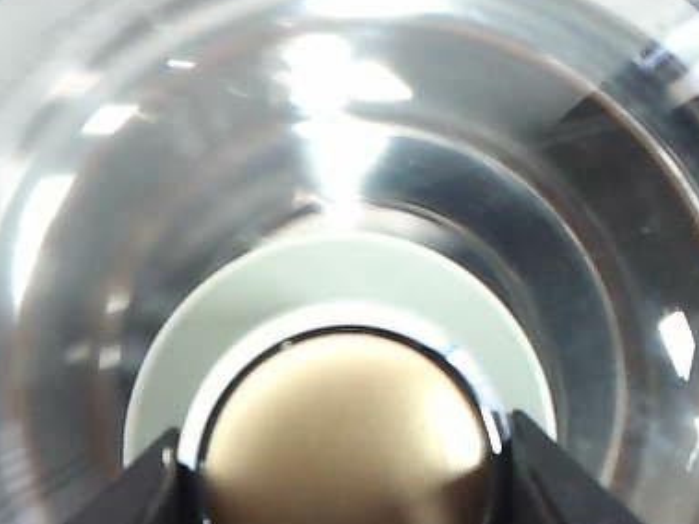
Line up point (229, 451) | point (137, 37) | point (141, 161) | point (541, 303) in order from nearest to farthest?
1. point (229, 451)
2. point (137, 37)
3. point (141, 161)
4. point (541, 303)

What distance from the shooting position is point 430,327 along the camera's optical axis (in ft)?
0.391

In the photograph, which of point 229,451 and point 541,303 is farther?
point 541,303

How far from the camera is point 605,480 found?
284mm

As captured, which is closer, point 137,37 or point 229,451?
point 229,451

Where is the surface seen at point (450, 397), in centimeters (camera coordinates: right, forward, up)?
(1.4, 11.6, -1.9)

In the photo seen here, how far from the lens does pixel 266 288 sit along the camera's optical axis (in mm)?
135

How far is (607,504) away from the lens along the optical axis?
98 mm

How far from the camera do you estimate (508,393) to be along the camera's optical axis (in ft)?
0.459

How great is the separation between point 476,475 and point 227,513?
0.110ft

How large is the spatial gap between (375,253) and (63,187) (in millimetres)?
123

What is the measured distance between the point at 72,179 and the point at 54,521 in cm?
9.3

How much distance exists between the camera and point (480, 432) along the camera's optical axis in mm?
115

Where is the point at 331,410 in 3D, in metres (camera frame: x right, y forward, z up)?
(-0.002, 0.114, -0.020)

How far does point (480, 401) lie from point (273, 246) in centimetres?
4.5

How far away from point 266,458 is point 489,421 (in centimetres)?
3.1

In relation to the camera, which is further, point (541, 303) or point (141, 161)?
point (541, 303)

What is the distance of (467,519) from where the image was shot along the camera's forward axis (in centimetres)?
11.2

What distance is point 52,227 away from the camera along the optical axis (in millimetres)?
236

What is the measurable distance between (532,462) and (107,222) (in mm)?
177

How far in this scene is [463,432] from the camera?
115 mm

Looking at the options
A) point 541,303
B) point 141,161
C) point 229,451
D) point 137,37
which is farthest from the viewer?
point 541,303

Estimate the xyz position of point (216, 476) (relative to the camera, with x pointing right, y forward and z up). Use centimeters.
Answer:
(-1.8, 11.2, -2.8)
